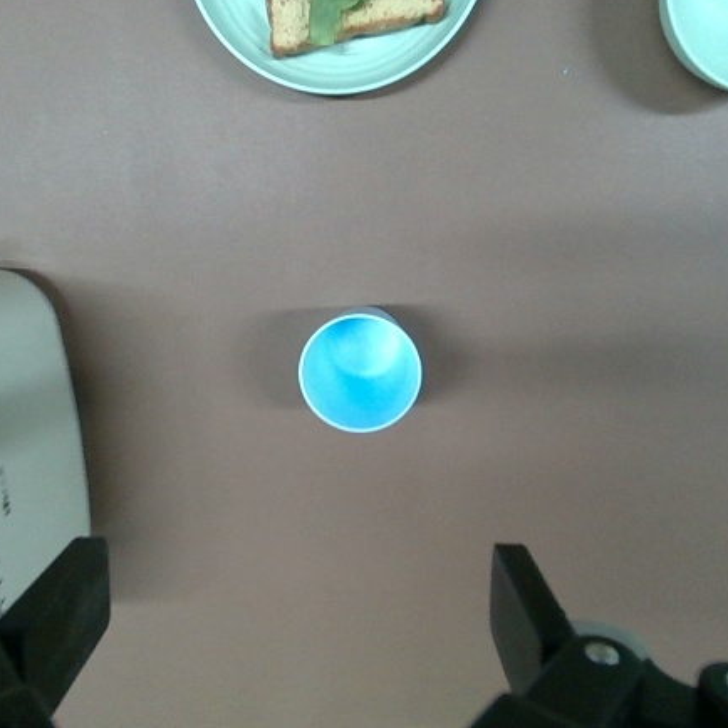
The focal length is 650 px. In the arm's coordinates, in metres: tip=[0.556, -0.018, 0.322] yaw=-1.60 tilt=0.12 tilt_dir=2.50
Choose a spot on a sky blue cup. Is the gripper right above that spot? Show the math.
Sky blue cup: pixel (361, 368)
Spot straight below the gripper: (358, 335)
Error right in the image ≈ 0.002 m
Error up in the image ≈ -0.025 m
Image right, in the arm's axes = (cos(yaw), sin(yaw)) = (cos(-1.60), sin(-1.60)) = (-0.029, -1.000)
Image up, in the arm's axes = (-sin(yaw), cos(yaw)) = (1.000, -0.029)
Move = error right × image right + error up × image up = 0.002 × (-0.029, -1.000) + (-0.025) × (1.000, -0.029) = (-0.025, -0.001) m
Goal = tip + move = (0.556, -0.018) + (-0.025, -0.001) = (0.531, -0.019) m
Distance to move = √((-0.025)² + (-0.001)²) = 0.025 m
Lined up (within 0.02 m)? 0.025 ≥ 0.02, so no
